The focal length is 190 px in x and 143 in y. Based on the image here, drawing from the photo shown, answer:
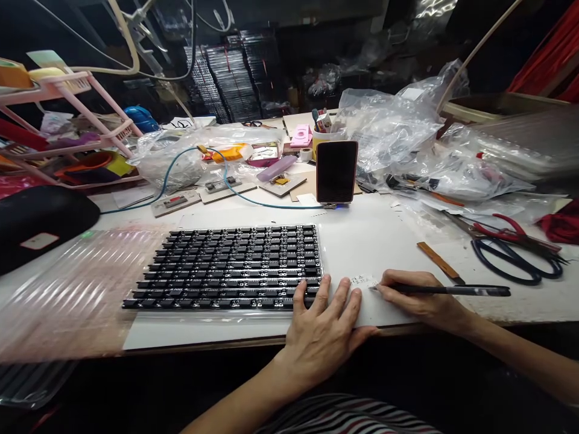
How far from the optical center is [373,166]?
44.6cm

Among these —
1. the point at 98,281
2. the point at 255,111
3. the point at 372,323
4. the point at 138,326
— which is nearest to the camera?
the point at 372,323

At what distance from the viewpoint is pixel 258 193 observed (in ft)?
1.70

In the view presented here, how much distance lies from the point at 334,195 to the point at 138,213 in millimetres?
533

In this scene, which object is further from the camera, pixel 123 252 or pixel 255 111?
pixel 255 111

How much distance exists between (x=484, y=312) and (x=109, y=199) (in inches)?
36.68

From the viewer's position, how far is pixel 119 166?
0.56m

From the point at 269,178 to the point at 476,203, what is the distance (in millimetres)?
490

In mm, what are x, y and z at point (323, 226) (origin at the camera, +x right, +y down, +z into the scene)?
(73, 25, 397)

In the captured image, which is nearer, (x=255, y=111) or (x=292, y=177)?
(x=292, y=177)

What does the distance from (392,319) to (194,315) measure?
28.7 centimetres

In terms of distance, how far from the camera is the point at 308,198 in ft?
1.54

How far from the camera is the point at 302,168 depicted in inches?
22.74

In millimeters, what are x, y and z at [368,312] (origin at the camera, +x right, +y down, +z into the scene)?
(114, 181, 271)

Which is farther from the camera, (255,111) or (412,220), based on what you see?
(255,111)

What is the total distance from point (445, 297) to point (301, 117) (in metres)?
1.11

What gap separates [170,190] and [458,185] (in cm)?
73.2

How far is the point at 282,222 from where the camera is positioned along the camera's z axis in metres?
0.42

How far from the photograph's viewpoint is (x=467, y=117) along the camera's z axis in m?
0.51

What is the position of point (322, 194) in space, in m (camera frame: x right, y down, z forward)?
(0.074, -0.068, 0.421)

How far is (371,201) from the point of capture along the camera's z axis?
1.476 feet

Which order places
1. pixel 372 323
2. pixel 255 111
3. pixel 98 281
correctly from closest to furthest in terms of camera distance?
pixel 372 323, pixel 98 281, pixel 255 111

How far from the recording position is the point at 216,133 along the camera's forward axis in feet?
2.60
